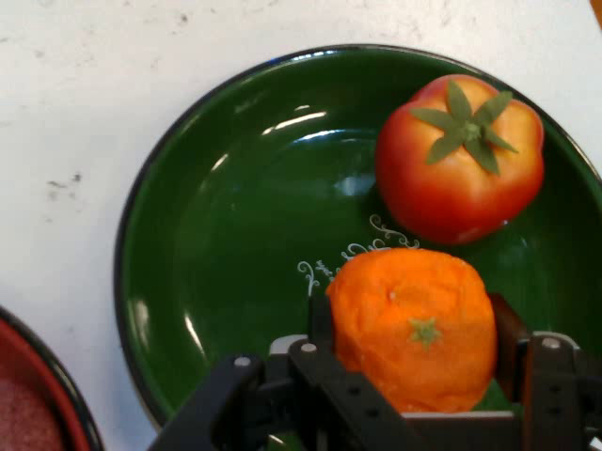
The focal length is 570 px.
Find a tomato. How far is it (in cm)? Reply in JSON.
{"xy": [459, 158], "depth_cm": 23.2}
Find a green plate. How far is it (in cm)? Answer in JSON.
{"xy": [235, 243], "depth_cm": 28.0}
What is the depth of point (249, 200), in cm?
28.9
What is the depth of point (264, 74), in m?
0.285
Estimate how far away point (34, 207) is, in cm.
28.9
